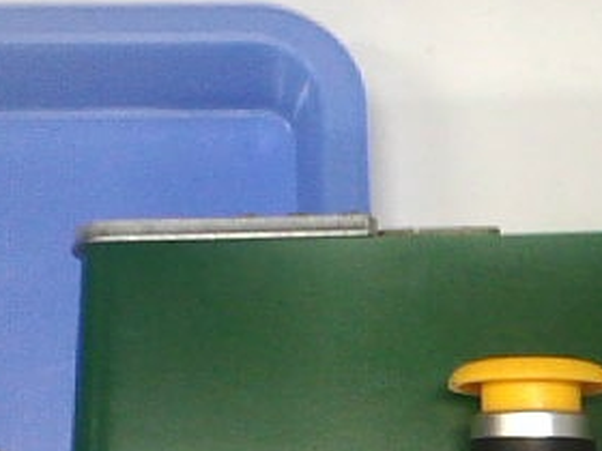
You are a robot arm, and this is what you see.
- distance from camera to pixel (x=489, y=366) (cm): 24.3
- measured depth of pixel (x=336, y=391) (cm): 26.6
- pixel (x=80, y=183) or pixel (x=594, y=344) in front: pixel (x=594, y=344)
